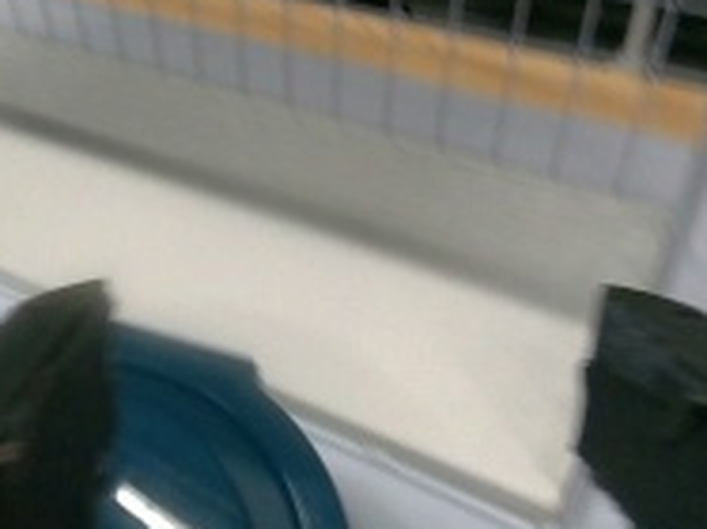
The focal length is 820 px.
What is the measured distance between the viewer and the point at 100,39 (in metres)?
0.46

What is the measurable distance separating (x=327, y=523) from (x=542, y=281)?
166 millimetres

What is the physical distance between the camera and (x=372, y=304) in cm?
29.8

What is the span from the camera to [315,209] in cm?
33.9

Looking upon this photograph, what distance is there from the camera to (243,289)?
30.3cm

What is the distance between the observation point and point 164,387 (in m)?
0.19

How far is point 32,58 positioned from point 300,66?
5.73 inches

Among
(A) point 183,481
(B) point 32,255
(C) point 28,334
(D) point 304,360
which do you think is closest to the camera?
(C) point 28,334

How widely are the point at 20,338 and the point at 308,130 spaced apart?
1.020ft

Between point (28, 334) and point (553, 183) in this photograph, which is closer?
point (28, 334)

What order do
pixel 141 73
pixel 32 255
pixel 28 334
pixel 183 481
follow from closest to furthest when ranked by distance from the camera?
pixel 28 334 → pixel 183 481 → pixel 32 255 → pixel 141 73

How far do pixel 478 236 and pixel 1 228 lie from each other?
0.631 ft

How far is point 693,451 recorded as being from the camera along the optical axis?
8.0 centimetres

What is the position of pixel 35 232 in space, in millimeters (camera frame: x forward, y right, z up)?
(325, -130, 13)

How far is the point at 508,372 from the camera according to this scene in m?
0.28

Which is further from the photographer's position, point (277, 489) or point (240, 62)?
point (240, 62)

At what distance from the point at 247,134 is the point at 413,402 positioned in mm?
170

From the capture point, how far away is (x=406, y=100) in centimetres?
41.5

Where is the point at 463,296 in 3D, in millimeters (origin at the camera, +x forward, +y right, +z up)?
(301, 38, -12)

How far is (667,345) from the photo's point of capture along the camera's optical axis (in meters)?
0.09

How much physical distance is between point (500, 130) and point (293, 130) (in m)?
0.09

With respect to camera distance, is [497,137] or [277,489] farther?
[497,137]

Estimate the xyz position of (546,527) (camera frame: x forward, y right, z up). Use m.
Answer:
(0.242, 0.055, -0.076)
